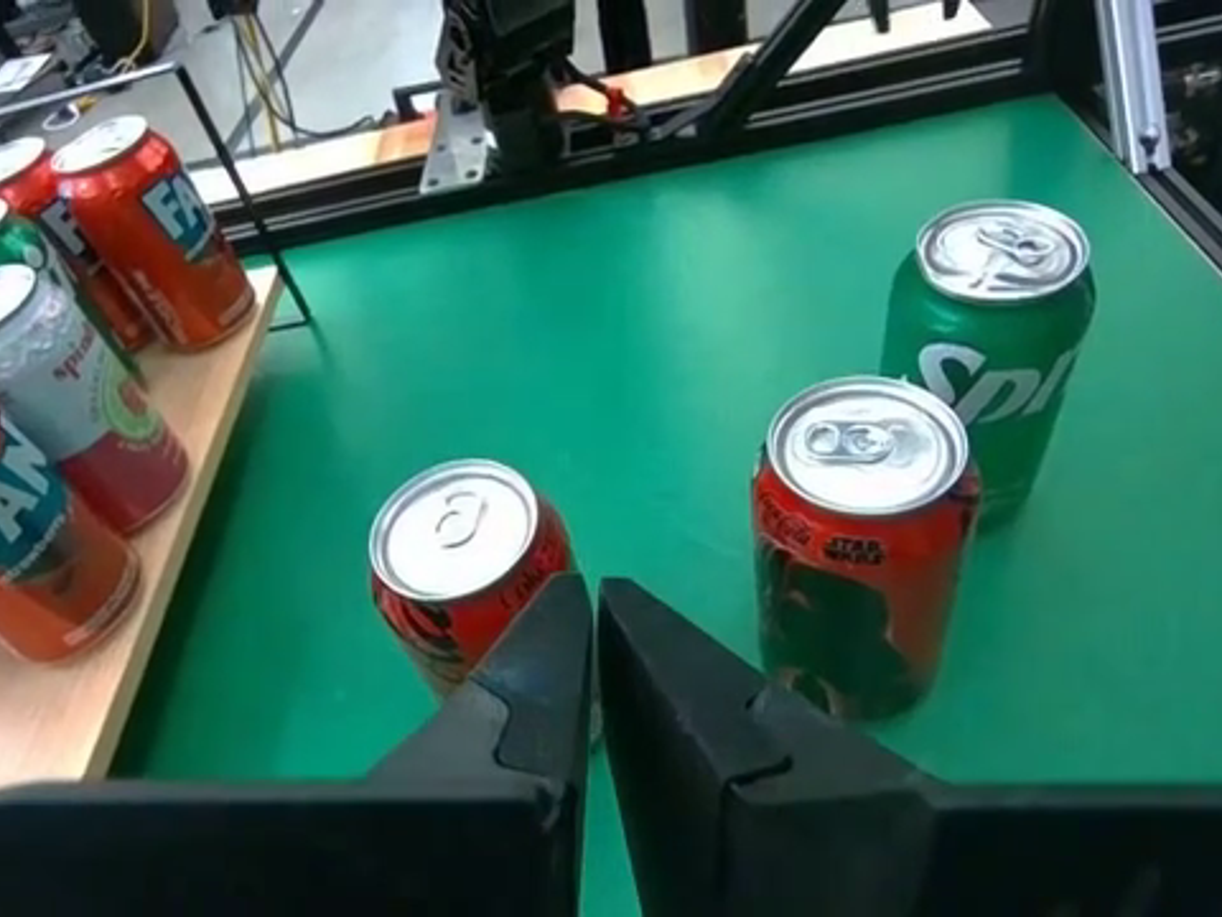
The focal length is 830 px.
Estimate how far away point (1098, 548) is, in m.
0.328
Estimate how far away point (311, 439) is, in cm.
49.2
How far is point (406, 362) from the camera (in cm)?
52.1
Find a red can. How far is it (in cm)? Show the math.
Location: (464, 566)
Edge pixels: (390, 625), (531, 484)
Size in the image = sqrt((531 - 390)^2 + (625 - 484)^2) = 199 px
Physical size ≈ 6.1 cm
Depth = focal length * physical size / size in the image = 830 * 6.1 / 199 = 25.4 cm
